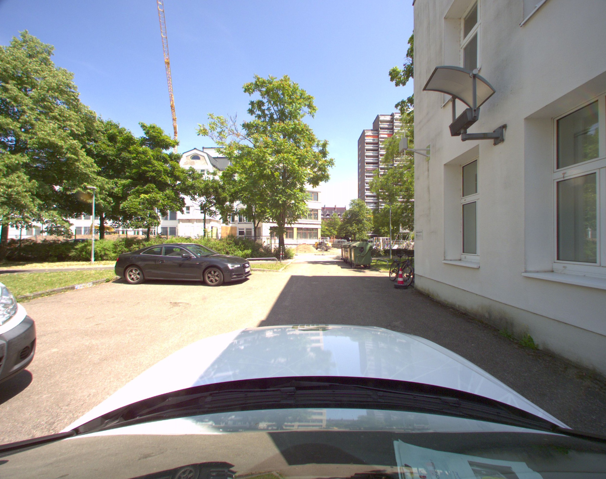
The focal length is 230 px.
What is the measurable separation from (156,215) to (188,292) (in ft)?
39.8

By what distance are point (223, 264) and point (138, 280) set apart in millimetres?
2925

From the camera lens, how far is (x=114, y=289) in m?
6.81

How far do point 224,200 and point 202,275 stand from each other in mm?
11759

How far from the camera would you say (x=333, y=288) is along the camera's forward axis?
7.03 meters

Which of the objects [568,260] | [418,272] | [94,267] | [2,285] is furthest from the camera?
[94,267]

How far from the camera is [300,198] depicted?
18866 mm

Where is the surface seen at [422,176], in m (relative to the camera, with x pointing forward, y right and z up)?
(6.40, 3.26, 1.71)

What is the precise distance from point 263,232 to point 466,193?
4127cm

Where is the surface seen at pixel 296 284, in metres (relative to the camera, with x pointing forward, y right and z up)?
(7.61, -0.38, -1.55)

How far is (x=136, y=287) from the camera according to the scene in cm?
708

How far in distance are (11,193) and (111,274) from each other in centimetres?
512

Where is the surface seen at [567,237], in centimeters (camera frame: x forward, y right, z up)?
(343, 394, 2)

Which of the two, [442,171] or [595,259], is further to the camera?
[442,171]

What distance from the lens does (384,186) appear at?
59.6 ft

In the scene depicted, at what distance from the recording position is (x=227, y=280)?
7.46m

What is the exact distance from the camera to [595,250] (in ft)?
9.21

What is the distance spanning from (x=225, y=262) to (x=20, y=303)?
498 centimetres

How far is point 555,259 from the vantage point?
3.36 meters

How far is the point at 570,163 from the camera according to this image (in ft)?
11.4

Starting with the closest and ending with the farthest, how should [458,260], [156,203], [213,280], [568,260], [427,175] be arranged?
[568,260], [458,260], [427,175], [213,280], [156,203]

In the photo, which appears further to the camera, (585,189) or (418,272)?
(418,272)

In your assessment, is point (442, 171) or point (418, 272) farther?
point (418, 272)
